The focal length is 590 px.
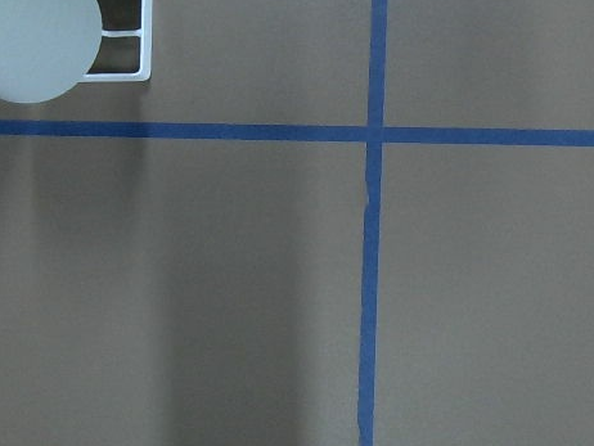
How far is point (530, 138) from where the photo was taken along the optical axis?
35.4 centimetres

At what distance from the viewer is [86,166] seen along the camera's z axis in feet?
1.279

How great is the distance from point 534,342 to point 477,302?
4.1cm

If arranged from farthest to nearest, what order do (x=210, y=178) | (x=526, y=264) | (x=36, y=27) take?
(x=210, y=178), (x=526, y=264), (x=36, y=27)

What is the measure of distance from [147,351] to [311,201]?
14.2 cm

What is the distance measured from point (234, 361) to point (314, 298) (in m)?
0.064

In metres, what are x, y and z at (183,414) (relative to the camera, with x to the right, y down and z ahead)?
(-0.072, 0.121, 0.386)

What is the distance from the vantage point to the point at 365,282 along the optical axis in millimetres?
370

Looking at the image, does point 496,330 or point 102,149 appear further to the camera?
point 102,149

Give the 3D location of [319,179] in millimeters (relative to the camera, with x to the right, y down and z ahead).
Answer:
(14, -27, 372)

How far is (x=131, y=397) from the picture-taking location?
1.279ft

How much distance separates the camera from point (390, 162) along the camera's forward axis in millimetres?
366

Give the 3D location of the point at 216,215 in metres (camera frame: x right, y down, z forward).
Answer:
(-0.051, -0.005, 0.380)

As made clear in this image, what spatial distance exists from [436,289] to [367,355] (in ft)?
0.194

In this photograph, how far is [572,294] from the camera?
1.160 feet

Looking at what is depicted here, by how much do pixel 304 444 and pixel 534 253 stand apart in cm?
18.5

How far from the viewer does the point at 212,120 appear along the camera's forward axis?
1.244 feet

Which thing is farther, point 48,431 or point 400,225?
point 48,431

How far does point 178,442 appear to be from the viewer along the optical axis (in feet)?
1.269

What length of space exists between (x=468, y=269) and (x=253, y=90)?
6.86 inches

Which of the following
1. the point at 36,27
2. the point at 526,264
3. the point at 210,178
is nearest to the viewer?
the point at 36,27

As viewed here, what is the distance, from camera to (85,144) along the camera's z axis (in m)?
0.390
